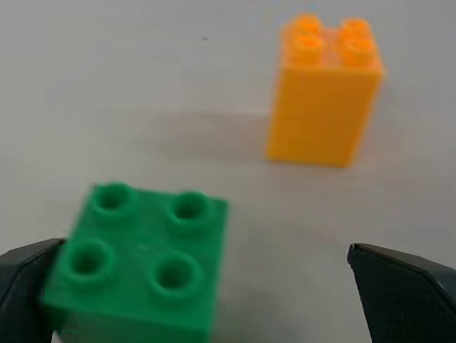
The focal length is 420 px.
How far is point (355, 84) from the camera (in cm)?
13.0
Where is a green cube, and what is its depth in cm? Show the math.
Location: (144, 287)
Edge pixels: (47, 279), (216, 301)
Apparent size = sqrt((216 - 47)^2 + (301 - 279)^2) = 170 px
Real size ≈ 3.3 cm
Distance = focal length * real size / apparent size = 420 * 3.3 / 170 = 8.2 cm
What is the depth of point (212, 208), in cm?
8.6
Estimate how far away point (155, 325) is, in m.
0.076
